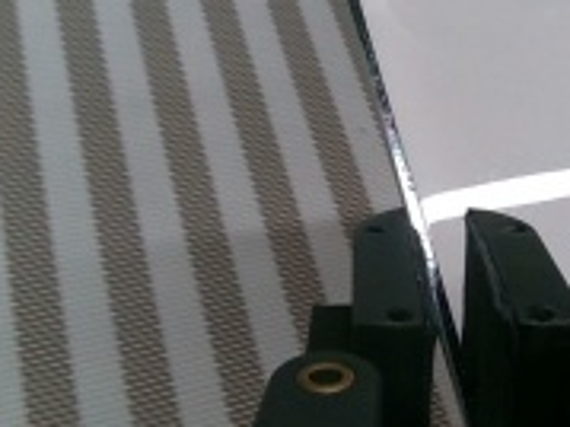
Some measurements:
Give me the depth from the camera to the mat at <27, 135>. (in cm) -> 20.8 cm
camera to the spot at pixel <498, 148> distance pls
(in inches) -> 5.9 in
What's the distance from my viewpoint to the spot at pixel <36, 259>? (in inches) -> 7.5 in
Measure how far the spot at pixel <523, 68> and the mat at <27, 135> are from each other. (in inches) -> 5.4 in
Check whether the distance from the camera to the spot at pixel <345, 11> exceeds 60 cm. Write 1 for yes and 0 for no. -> 0
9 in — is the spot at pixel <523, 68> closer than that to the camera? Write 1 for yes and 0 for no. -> 1
